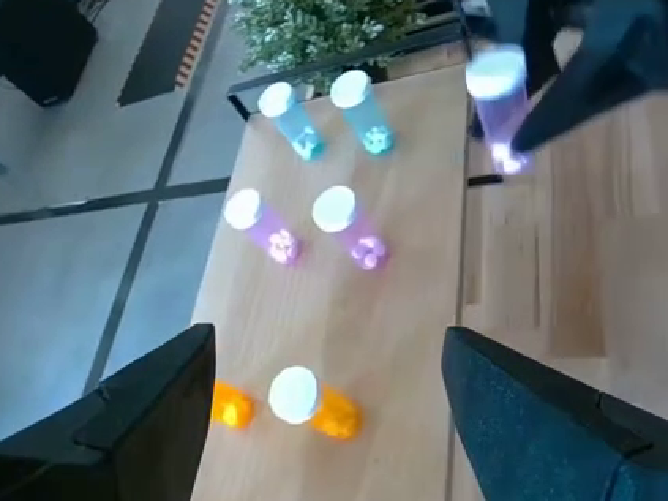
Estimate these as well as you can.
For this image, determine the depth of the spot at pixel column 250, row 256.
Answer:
It's roughly 15.0 inches from the lens.
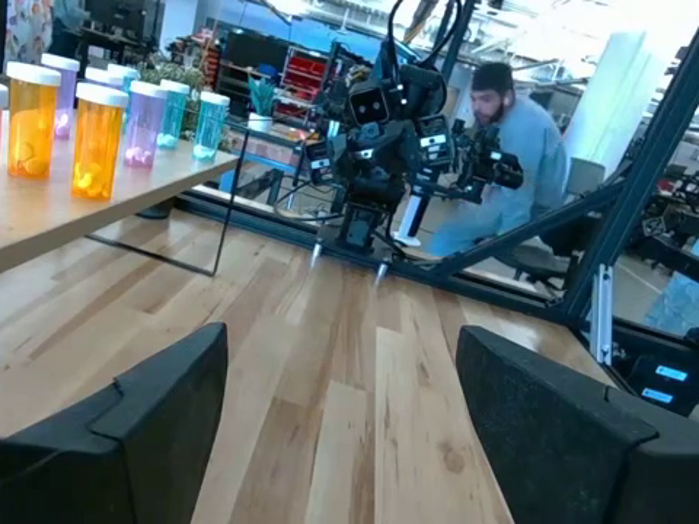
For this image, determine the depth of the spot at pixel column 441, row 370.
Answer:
It's roughly 20.3 inches from the lens.
